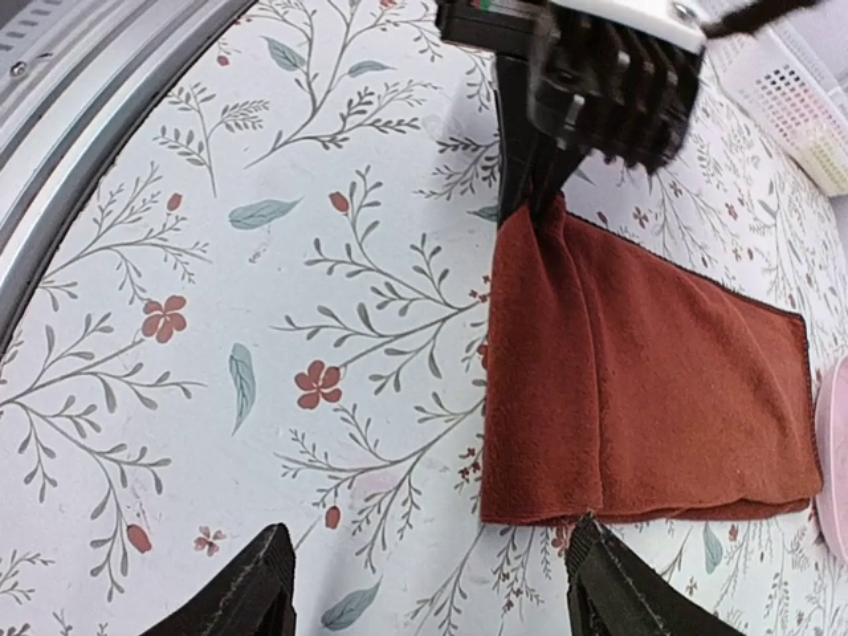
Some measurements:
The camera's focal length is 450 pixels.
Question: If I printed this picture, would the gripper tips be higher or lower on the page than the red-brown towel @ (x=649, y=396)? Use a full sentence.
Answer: The gripper tips are lower in the picture.

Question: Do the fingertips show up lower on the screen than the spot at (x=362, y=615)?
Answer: No.

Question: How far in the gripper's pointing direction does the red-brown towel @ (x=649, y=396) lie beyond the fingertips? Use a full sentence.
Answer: The red-brown towel @ (x=649, y=396) lies ahead of the gripper tips, along the gripper axis, by 0.099 metres.

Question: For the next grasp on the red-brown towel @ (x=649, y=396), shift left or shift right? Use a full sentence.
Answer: To bring the tool in line with the red-brown towel @ (x=649, y=396), nudge it right.

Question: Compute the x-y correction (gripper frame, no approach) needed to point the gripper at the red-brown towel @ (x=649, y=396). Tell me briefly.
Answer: Move 0.106 metres right and 0.032 metres down.

